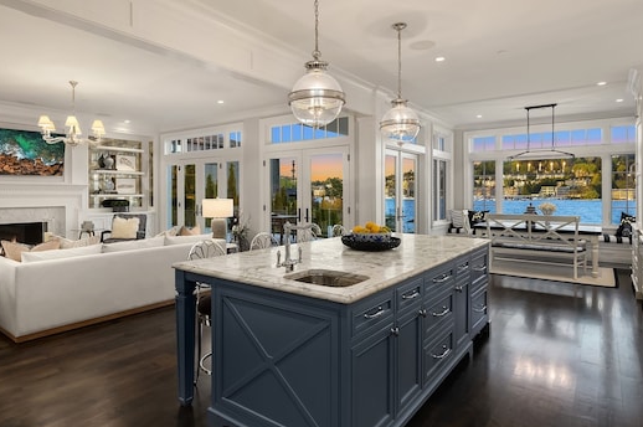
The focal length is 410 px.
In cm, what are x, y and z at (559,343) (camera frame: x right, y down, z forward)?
(204, 111, 365)

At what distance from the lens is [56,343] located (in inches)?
137

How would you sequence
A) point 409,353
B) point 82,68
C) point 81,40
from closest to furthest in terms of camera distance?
point 409,353, point 81,40, point 82,68

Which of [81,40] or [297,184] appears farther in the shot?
[297,184]

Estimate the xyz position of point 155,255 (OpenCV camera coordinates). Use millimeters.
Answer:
(-1817, 453, 4408)

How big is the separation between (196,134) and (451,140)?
18.6 ft

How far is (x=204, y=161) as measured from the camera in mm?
8610

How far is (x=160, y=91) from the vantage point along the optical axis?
20.1ft

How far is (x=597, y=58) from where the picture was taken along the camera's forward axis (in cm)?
484

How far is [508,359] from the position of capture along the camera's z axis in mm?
3300

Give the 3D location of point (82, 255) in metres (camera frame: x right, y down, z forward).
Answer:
(-2.35, 0.41, 3.92)

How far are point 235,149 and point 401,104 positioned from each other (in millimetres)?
4924

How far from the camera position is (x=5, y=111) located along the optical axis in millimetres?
6760

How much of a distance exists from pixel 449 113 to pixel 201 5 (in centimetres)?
581

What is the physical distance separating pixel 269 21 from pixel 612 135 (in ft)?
24.0

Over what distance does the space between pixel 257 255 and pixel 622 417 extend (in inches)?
94.0

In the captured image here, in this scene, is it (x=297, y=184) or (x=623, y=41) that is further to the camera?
(x=297, y=184)

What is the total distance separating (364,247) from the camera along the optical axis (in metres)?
3.14

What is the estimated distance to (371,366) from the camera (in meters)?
1.97

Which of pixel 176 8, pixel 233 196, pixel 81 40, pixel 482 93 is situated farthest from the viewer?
pixel 233 196

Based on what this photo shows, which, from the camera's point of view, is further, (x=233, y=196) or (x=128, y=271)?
(x=233, y=196)

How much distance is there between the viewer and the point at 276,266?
2400 millimetres

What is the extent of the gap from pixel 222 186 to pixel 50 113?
341 centimetres
